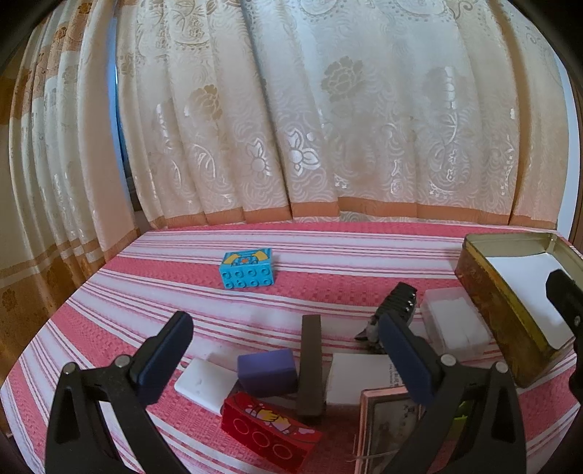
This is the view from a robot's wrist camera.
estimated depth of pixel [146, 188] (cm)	46.2
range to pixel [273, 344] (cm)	19.3
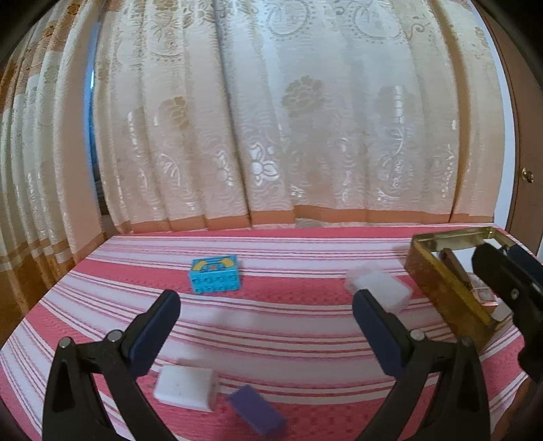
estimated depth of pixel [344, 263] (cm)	30.0
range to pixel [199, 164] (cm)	37.7
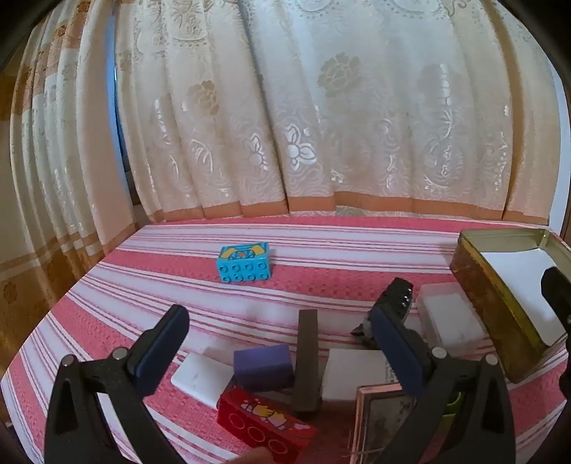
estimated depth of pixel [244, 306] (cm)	23.1
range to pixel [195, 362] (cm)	14.8
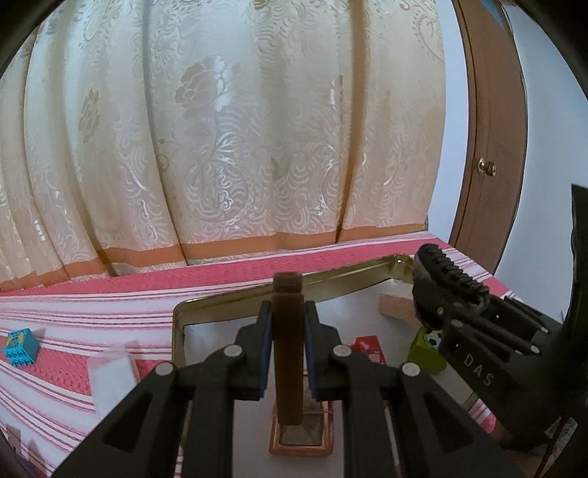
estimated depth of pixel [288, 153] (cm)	31.4
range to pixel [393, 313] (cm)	22.1
